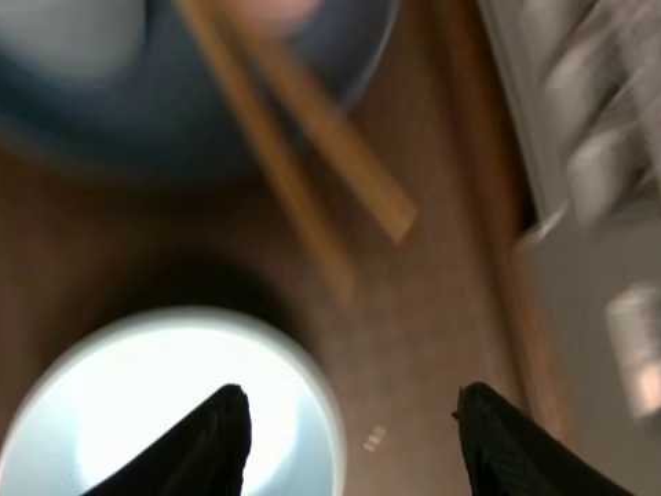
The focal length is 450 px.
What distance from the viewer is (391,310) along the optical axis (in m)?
0.235

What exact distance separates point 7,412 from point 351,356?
0.155 meters

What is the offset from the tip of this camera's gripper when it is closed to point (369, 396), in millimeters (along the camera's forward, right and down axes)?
(134, 17, 42)

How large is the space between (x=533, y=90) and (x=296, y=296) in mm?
157

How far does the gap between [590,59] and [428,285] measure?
5.14 inches

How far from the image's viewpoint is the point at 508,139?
0.842 feet

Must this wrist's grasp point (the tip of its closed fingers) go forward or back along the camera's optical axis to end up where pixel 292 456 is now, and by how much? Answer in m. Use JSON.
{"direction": "forward", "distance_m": 0.109}

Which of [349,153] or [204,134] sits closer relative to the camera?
[349,153]

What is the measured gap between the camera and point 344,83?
0.644 feet

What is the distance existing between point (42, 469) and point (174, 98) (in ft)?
0.544

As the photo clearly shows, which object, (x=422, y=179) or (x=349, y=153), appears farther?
(x=422, y=179)

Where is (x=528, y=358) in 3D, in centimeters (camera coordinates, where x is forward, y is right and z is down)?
(23.9, 10.8, 6.1)

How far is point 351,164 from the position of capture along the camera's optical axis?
7.01 inches

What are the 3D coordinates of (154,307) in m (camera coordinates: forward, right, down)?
(0.212, -0.082, 0.028)

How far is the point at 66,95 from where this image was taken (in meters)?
0.205

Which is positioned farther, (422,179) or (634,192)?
(422,179)

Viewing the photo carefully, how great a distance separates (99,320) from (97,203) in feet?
0.177

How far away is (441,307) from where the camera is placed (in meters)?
0.241

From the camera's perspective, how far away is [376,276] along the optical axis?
0.771 feet

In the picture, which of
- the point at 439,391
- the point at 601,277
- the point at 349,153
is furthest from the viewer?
the point at 439,391

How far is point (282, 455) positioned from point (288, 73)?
0.557ft

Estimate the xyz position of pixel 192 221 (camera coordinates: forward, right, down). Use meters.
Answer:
(0.219, -0.066, -0.013)

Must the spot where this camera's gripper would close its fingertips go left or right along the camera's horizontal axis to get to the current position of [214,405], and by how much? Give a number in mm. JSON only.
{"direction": "left", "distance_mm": 24}

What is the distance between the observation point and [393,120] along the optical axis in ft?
0.799

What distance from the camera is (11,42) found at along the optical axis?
198 millimetres

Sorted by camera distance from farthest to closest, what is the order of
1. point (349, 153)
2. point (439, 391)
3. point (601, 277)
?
point (439, 391) → point (601, 277) → point (349, 153)

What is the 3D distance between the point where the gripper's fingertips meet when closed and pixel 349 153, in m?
0.109
